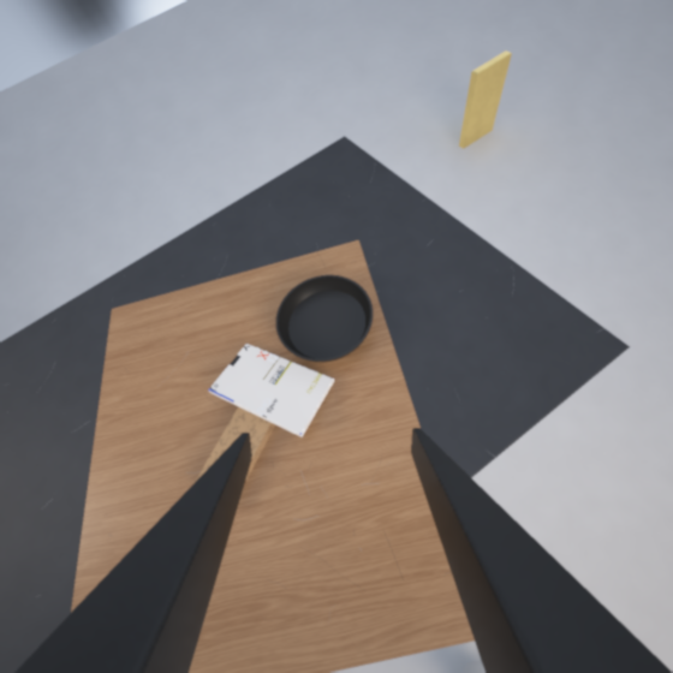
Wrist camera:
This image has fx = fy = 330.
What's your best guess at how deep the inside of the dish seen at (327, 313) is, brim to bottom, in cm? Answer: around 2.0 centimeters
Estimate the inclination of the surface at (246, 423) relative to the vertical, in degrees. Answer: around 90 deg
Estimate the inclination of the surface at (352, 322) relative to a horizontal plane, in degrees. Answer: around 0 deg
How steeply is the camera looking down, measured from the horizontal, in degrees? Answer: around 62 deg
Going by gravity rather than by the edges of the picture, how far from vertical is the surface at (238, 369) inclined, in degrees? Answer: around 77 deg
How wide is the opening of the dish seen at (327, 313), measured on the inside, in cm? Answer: around 11.5 centimeters
